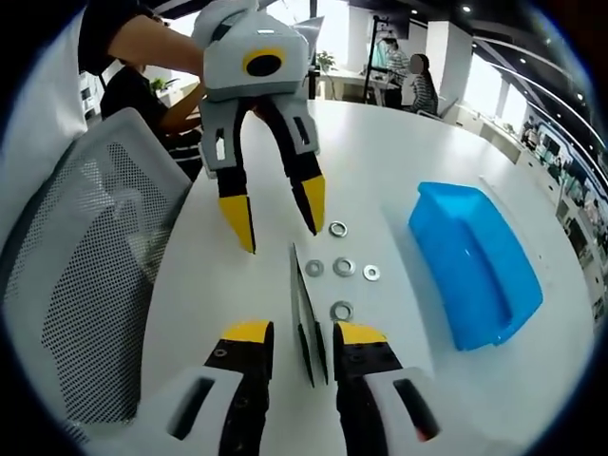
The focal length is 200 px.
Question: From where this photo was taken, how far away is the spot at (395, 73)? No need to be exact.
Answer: around 49 inches

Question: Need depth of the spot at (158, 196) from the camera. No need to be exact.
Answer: around 8 inches

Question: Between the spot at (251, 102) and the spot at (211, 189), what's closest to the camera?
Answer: the spot at (251, 102)

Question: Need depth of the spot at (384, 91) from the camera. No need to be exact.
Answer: around 68 inches

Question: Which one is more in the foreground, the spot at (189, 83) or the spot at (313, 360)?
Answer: the spot at (313, 360)

